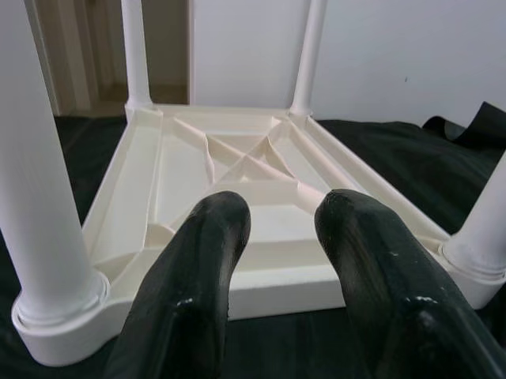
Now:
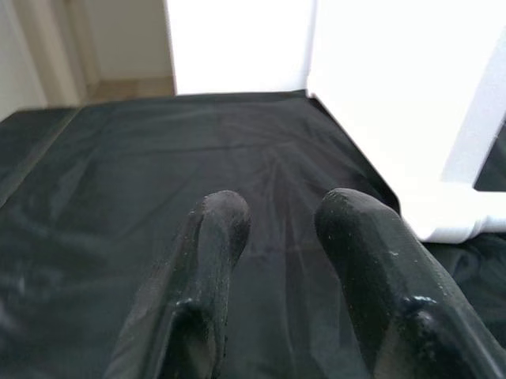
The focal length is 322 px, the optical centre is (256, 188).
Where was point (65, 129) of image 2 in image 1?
[72, 144]
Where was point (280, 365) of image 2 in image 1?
out of view
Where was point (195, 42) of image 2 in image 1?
[212, 63]
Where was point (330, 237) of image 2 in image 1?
on the gripper
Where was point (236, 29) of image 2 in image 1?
[254, 54]
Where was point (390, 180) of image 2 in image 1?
hidden
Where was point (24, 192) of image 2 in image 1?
hidden
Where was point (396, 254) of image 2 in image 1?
on the gripper
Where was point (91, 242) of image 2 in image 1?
hidden
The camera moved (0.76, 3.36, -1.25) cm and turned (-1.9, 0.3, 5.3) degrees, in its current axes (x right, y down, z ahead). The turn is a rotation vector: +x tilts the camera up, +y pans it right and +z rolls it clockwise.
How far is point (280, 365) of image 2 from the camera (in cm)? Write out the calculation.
Match in image 1: out of view, so can't triangulate
Depth ≈ 18.5 cm
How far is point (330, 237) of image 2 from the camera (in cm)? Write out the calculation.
Match in image 1: it moves with the camera, so can't triangulate
Depth ≈ 9.1 cm
